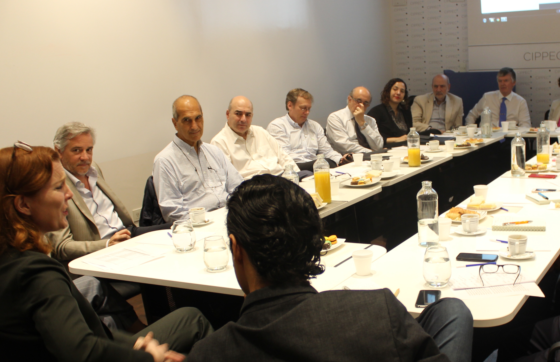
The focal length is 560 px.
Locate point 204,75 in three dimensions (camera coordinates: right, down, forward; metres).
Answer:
(-0.72, -1.02, 5.48)

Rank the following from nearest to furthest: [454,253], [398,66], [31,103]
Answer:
[454,253] < [31,103] < [398,66]

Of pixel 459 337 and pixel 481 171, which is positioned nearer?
pixel 459 337

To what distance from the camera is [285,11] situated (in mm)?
6427

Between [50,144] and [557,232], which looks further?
[50,144]

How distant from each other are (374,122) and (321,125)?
2.95ft

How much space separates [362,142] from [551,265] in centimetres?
439

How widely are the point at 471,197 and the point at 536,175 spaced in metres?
0.96

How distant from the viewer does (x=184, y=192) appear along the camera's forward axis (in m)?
3.89

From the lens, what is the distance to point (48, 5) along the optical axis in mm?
4261

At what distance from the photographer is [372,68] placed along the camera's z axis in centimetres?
822

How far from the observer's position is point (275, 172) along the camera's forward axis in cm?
498

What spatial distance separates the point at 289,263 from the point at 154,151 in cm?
396

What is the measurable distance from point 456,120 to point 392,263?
5.84 m

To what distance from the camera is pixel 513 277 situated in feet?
6.41

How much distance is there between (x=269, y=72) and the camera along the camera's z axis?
20.5 ft

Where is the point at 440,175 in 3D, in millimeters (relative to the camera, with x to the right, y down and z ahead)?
(1428, -45, 4864)

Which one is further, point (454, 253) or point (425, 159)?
point (425, 159)

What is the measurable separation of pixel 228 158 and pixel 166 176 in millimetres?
698

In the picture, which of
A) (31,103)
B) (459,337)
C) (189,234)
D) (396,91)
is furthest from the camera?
(396,91)

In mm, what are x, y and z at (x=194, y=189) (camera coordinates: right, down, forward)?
(-586, 62, 3920)

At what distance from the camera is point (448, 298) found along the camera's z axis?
1748mm

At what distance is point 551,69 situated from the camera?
746cm
